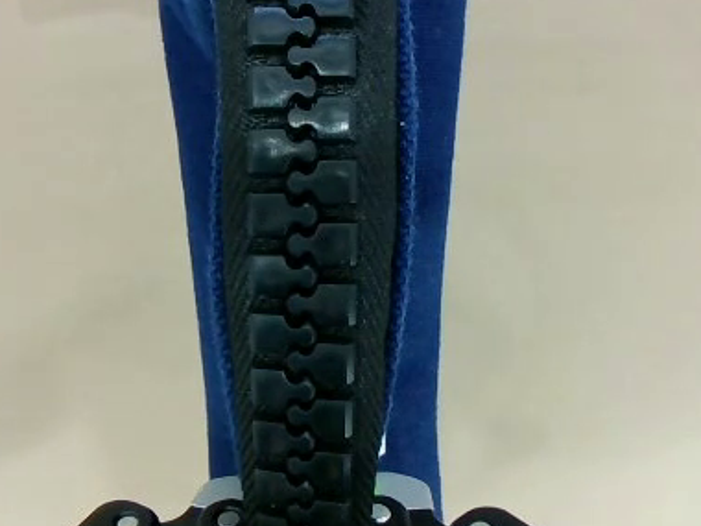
Please determine whether point (587, 91) is closer to the camera than point (425, 120).
(A) Yes
(B) No
=> B
If I'm looking through this camera, how far away is point (618, 93)?
(A) 62.7 cm
(B) 37.4 cm
(C) 105.4 cm
=> B
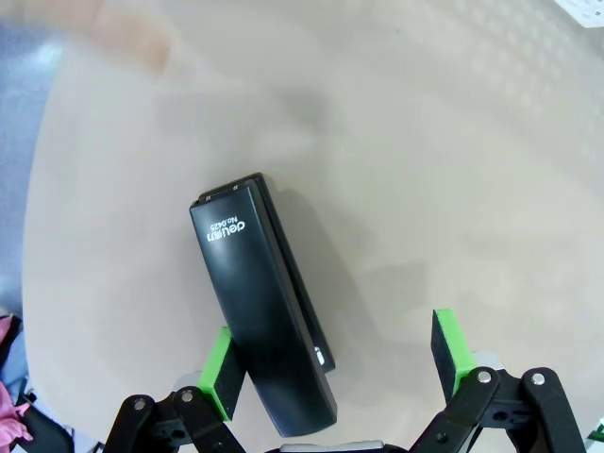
Please determine whether point (252, 424) is closer to the camera than point (370, 209).
(A) Yes
(B) No
=> B
If I'm looking through this camera, how far away is point (323, 271)?
(A) 12.8 cm
(B) 9.1 cm
(C) 6.5 cm
(D) 17.9 cm
=> D
